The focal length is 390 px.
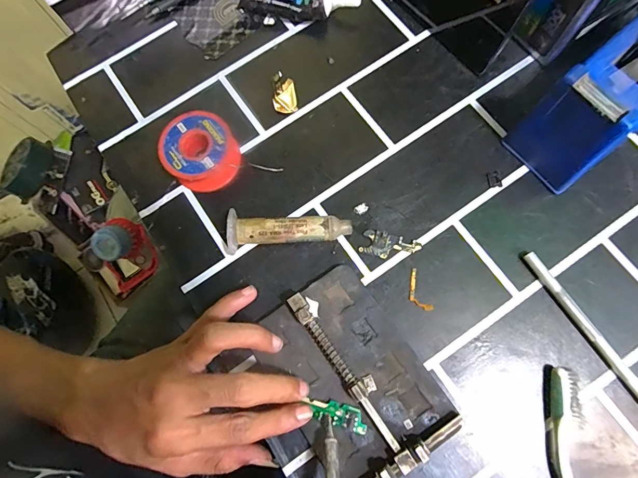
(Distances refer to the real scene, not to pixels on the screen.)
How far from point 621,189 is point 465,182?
11.3 centimetres

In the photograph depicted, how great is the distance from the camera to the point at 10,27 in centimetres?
80.8

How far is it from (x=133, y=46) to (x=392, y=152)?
0.797 feet

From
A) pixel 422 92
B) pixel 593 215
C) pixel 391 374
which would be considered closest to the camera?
pixel 391 374

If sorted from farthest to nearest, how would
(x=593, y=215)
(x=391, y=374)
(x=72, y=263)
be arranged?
(x=72, y=263) → (x=593, y=215) → (x=391, y=374)

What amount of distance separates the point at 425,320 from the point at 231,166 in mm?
183

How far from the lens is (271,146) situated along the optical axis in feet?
1.01

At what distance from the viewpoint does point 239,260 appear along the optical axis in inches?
11.42

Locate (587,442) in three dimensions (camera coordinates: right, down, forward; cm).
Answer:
(16.8, 12.7, 24.3)

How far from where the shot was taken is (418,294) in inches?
10.77

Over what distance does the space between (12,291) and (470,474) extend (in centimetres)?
100.8

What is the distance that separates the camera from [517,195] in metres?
0.29

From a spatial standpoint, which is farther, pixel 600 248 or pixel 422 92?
pixel 422 92

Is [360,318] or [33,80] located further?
[33,80]

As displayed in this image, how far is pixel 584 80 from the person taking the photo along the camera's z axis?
0.754 feet

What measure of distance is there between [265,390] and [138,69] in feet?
0.95

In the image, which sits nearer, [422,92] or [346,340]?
[346,340]

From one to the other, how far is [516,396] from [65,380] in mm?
306

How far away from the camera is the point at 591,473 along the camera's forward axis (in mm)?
240

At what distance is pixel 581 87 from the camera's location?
229 millimetres

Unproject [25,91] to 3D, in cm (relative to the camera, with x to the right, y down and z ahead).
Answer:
(-70.3, -35.4, 93.1)

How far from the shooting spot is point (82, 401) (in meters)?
0.26

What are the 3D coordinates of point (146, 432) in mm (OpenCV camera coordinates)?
(-99, 111, 223)
